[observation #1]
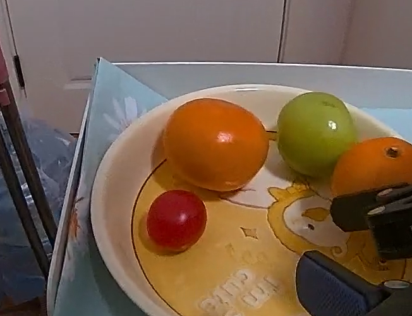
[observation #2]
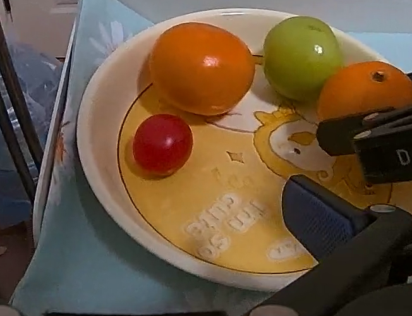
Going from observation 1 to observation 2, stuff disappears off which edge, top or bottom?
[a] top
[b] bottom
a
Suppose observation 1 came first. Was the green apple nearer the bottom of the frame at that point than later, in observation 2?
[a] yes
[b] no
a
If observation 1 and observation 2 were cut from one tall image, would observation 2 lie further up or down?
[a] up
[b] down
b
